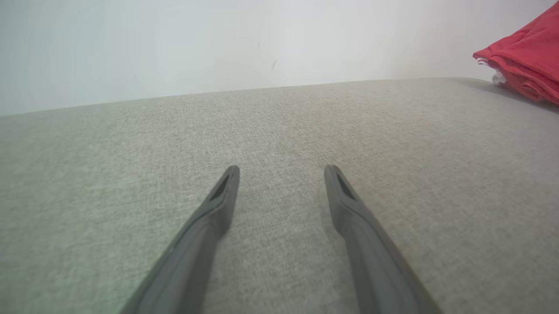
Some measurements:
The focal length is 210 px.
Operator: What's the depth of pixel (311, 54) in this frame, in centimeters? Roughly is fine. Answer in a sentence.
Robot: The camera sees pixel (311, 54) at a depth of 48 centimeters.
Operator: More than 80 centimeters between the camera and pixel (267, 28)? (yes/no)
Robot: no
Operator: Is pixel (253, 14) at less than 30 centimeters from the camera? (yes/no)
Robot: no
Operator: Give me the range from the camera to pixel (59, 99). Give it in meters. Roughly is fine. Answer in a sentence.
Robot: Relative to the camera, pixel (59, 99) sits at a depth of 0.35 meters.
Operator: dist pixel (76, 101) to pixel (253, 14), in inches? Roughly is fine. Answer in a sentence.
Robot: distance from pixel (76, 101) to pixel (253, 14) is roughly 14 inches
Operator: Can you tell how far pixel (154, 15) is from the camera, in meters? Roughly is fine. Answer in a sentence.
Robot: Pixel (154, 15) appears at a camera distance of 0.34 meters.
